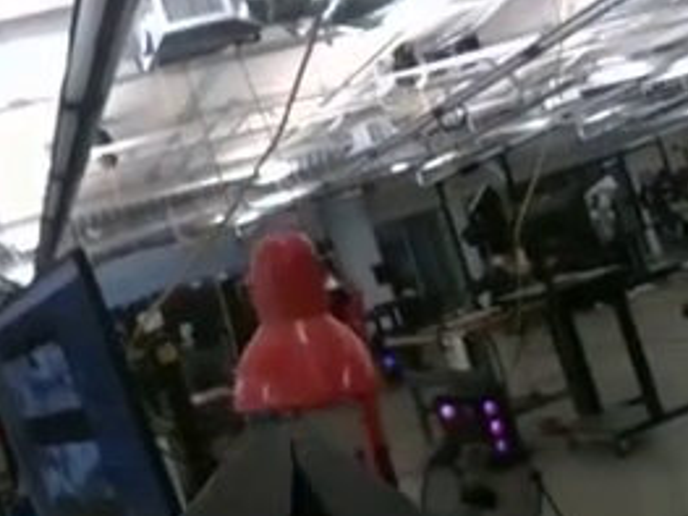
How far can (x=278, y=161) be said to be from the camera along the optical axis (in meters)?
5.217

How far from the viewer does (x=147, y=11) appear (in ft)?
11.744

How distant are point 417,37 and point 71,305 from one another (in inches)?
180.91

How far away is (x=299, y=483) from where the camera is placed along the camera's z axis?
8.8 centimetres

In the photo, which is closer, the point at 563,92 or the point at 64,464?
the point at 64,464

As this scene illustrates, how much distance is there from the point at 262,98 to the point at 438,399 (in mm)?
2055

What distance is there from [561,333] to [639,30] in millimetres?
2047

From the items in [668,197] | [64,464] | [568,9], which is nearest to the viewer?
[64,464]

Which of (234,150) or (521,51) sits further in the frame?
(521,51)

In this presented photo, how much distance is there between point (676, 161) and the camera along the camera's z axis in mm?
6017

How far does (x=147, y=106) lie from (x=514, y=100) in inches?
91.23

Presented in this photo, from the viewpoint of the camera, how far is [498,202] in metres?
5.629

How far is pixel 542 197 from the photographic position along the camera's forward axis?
5485 mm

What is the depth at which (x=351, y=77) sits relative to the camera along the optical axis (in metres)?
5.296

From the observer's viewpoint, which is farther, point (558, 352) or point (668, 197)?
point (668, 197)

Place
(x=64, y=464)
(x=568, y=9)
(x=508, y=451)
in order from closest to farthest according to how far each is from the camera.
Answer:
(x=64, y=464), (x=508, y=451), (x=568, y=9)

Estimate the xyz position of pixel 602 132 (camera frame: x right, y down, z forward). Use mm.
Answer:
(1634, -796, 5887)

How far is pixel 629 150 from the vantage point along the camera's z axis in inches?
233.35

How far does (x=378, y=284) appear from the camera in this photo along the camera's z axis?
5.409 metres

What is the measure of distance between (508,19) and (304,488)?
572.4cm

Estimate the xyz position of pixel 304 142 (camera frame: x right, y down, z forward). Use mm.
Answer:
(-260, -694, 5274)

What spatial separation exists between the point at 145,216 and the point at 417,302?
1.783m

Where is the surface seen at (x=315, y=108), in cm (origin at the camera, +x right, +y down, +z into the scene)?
(-19.7, -89.9, 528.6)
